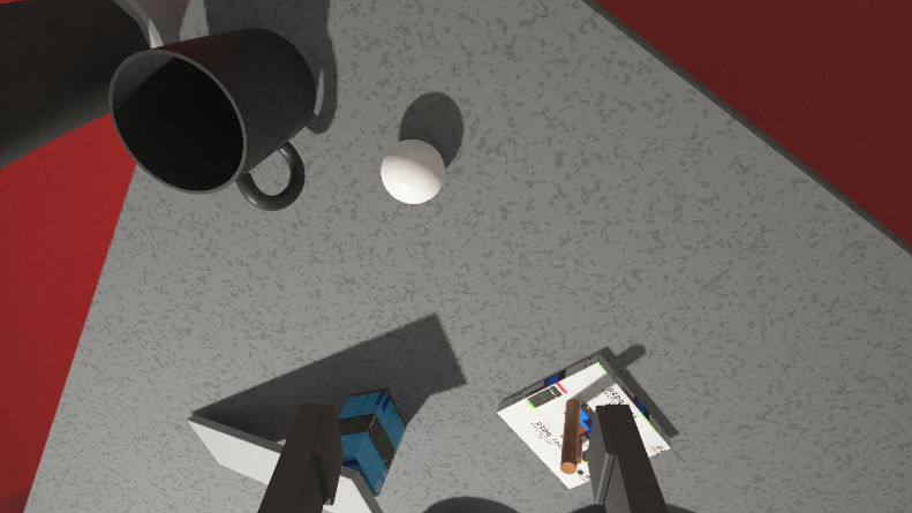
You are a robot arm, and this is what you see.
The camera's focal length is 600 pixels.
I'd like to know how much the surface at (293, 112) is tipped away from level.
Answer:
88 deg
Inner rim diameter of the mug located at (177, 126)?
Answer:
76 millimeters
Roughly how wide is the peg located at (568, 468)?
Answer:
12 millimeters
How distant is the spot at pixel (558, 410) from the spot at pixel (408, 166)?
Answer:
243 millimeters
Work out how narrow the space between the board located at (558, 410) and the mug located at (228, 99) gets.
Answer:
243 millimeters
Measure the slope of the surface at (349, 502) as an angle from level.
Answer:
24 deg
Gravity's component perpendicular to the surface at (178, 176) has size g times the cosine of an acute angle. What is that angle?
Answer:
90 deg
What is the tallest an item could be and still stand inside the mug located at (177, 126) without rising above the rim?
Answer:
96 millimeters
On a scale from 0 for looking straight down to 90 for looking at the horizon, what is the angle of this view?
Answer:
31 deg
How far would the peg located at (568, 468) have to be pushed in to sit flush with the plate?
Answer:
69 millimeters
